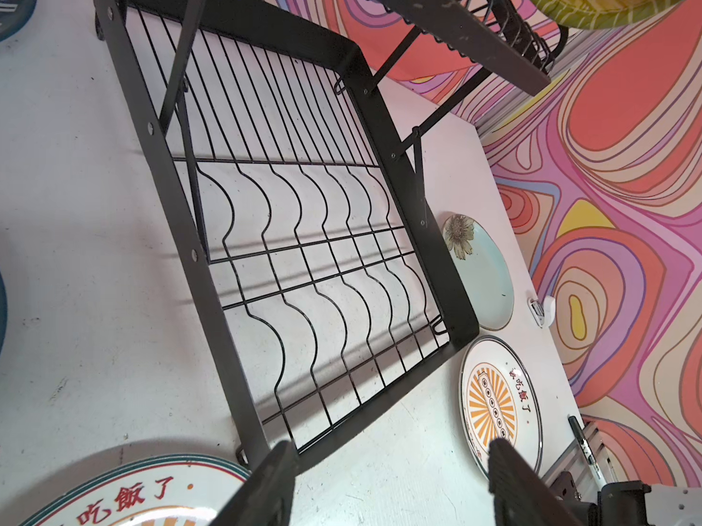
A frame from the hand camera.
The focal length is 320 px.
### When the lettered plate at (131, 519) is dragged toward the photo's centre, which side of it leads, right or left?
Right

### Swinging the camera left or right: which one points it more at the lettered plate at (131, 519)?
Left

